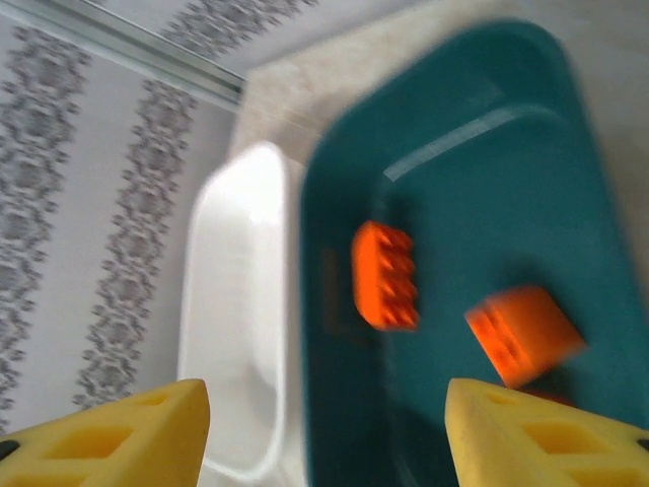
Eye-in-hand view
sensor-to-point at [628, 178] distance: 0.18 meters.
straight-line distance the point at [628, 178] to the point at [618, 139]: 0.02 meters.
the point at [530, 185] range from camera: 0.21 meters.
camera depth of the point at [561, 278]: 0.19 meters.
